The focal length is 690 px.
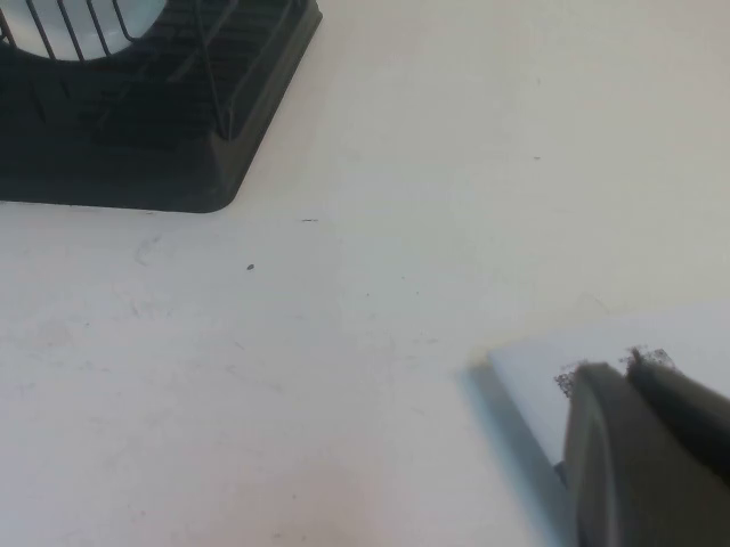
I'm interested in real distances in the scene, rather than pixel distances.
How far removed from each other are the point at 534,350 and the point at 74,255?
0.23 m

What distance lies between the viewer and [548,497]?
0.786 feet

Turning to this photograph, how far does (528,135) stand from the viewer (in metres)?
0.42

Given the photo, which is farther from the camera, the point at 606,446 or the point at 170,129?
the point at 170,129

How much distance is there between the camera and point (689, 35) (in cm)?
52.2

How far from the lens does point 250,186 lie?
39.7 centimetres

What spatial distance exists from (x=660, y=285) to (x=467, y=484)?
14.2cm

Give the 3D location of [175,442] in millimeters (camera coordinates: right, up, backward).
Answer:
(-69, -62, -265)

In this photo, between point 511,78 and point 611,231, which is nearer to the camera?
point 611,231

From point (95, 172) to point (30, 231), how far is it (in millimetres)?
49

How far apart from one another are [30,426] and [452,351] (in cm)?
17.2

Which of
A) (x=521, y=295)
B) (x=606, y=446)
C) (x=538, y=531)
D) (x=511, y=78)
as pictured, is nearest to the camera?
(x=606, y=446)

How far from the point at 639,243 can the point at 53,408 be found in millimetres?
277

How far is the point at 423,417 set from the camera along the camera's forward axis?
267mm

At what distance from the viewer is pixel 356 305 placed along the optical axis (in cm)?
31.7

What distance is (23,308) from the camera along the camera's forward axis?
32.6cm

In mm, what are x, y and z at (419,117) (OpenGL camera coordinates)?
(41, 106, -447)

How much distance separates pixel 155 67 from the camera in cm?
39.3

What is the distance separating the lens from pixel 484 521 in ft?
0.77

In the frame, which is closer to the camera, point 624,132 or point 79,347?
point 79,347

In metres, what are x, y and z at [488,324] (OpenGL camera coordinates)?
(0.059, -0.019, -0.304)

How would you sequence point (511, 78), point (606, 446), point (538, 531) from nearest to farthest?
point (606, 446), point (538, 531), point (511, 78)

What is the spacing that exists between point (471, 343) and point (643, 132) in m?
0.21
